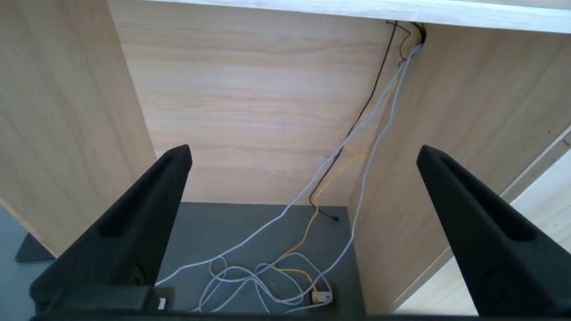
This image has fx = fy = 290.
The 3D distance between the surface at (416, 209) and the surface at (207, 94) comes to 635 millimetres.
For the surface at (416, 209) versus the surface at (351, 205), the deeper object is the surface at (351, 205).
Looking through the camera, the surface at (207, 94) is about 862 millimetres away.
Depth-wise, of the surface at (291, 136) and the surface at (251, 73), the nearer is the surface at (251, 73).
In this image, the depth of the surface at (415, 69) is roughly 751 millimetres.
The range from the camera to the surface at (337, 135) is 983 millimetres.
